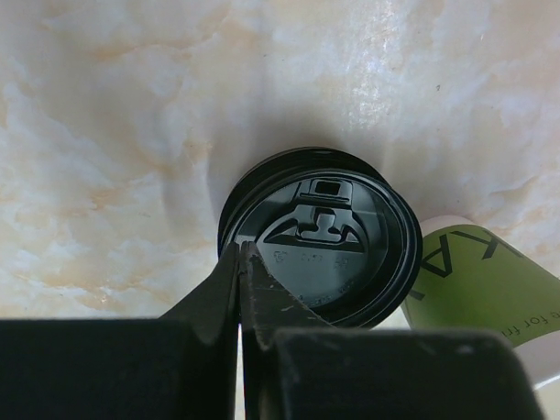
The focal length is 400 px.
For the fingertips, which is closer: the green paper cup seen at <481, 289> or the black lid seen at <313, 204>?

The black lid

